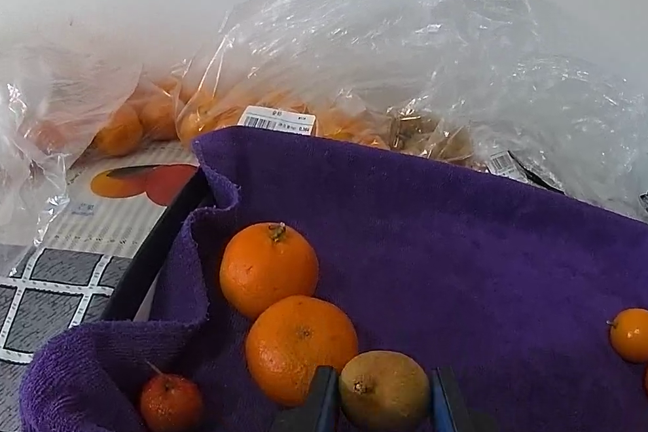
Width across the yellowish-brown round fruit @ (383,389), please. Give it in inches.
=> 1 inch.
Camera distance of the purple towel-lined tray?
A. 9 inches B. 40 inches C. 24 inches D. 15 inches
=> A
